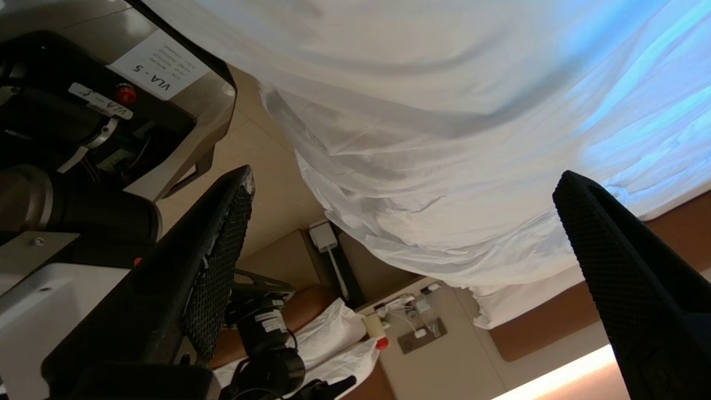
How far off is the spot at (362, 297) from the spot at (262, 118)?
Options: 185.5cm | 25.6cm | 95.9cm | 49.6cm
95.9cm
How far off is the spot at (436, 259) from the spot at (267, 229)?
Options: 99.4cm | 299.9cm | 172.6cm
99.4cm
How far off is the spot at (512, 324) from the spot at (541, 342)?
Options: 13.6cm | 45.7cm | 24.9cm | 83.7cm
13.6cm
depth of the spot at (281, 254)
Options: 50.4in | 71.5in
71.5in
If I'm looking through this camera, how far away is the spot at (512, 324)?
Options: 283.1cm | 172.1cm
172.1cm
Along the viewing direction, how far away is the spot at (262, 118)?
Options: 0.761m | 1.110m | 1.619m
1.110m
